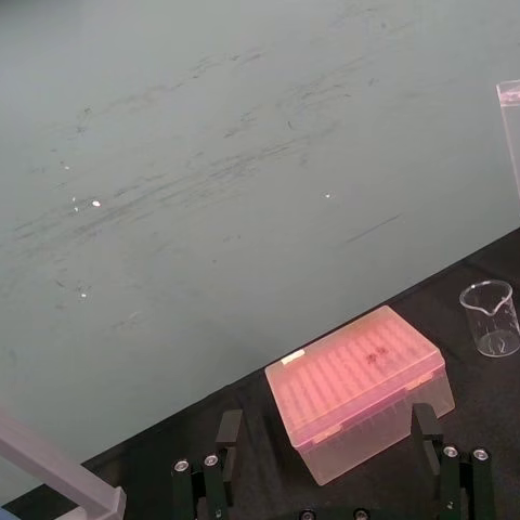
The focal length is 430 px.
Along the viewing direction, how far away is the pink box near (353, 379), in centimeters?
31.0 cm, roughly.

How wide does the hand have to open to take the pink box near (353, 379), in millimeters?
I'd say 118 mm.

